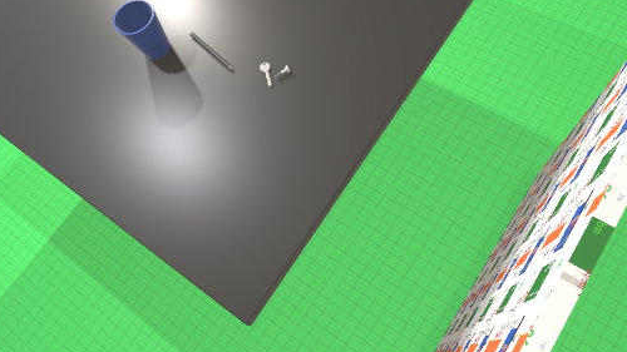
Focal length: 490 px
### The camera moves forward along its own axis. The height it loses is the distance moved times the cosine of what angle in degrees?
22

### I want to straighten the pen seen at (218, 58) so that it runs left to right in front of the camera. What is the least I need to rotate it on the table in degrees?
45

